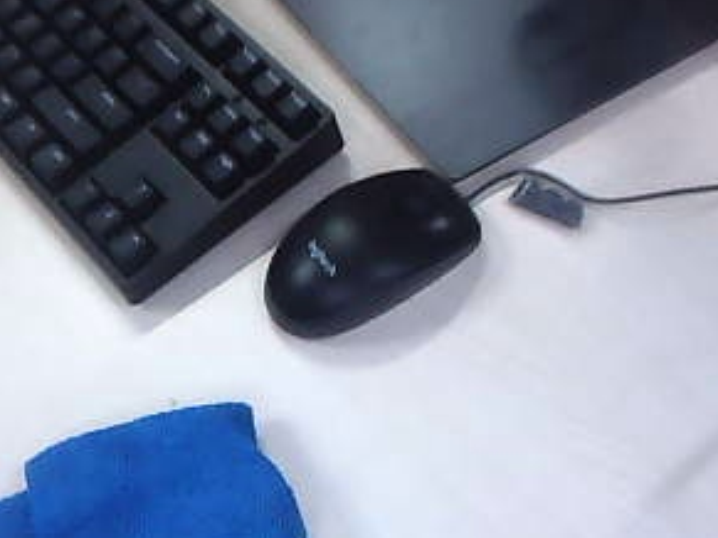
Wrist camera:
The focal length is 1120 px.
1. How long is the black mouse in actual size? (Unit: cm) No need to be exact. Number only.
11
